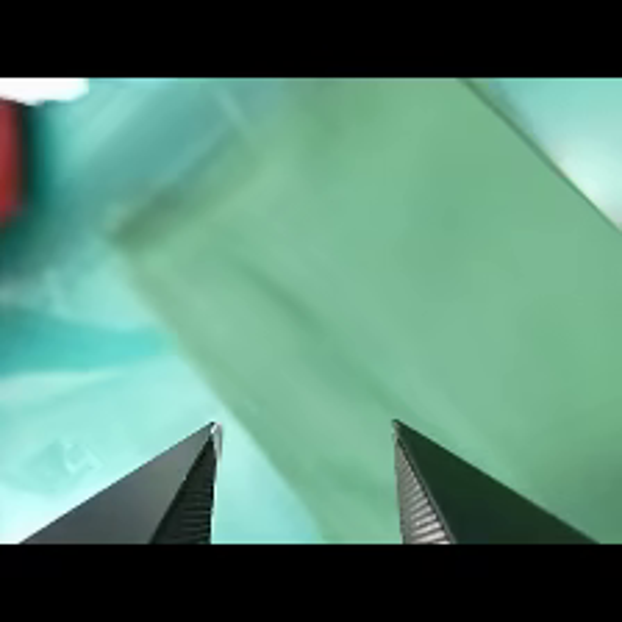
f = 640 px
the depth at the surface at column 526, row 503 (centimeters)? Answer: approximately 11.9 centimeters
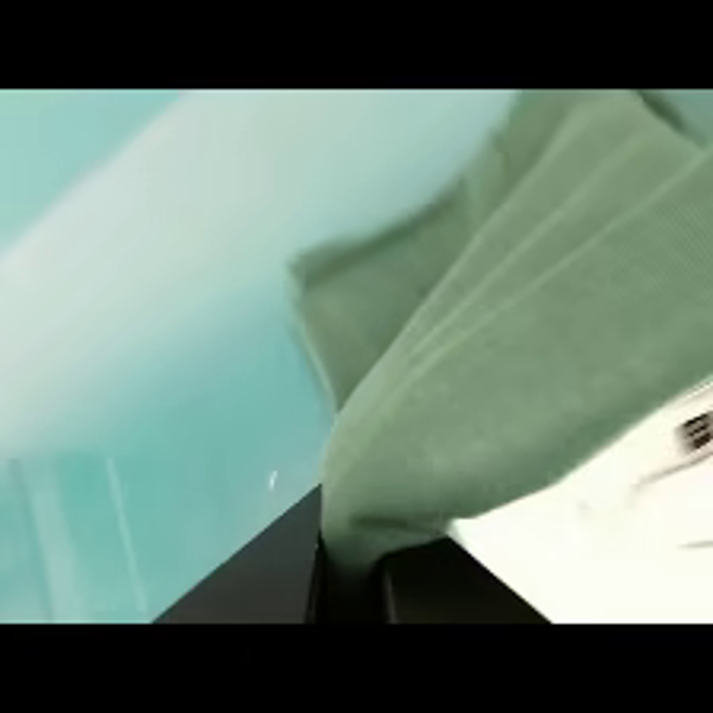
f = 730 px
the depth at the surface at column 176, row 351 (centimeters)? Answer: approximately 52.1 centimeters
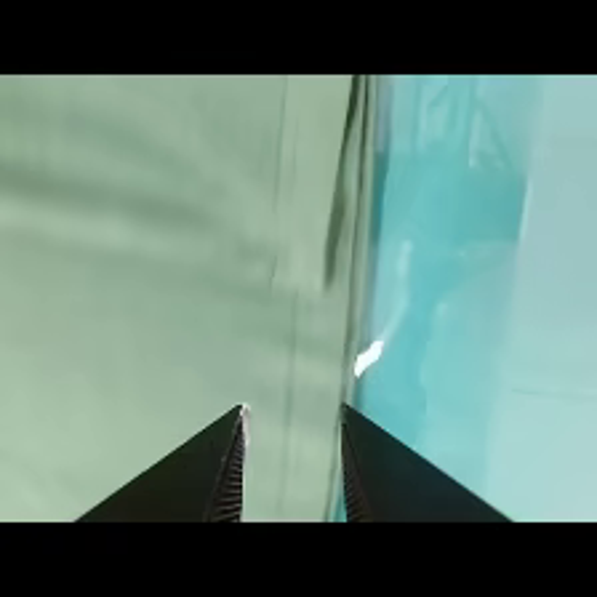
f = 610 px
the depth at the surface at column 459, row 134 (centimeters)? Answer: approximately 24.5 centimeters
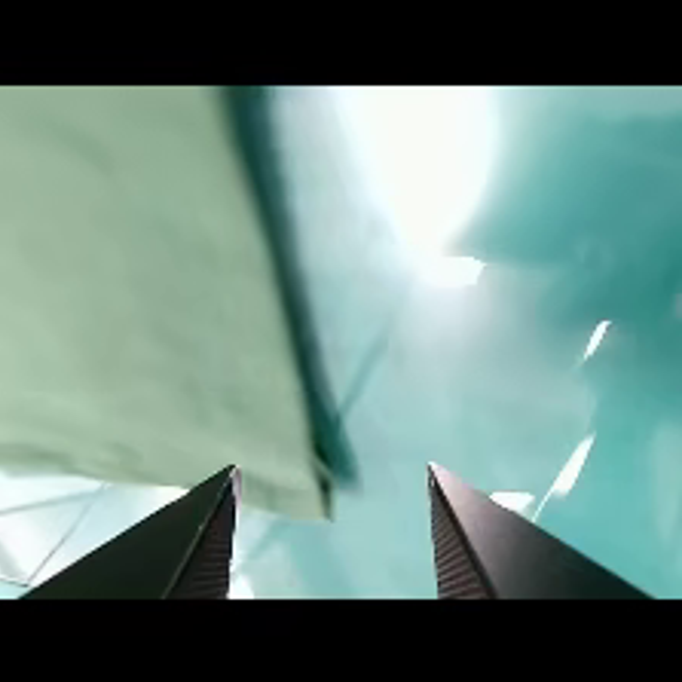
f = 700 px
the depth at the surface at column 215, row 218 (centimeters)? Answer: approximately 23.6 centimeters
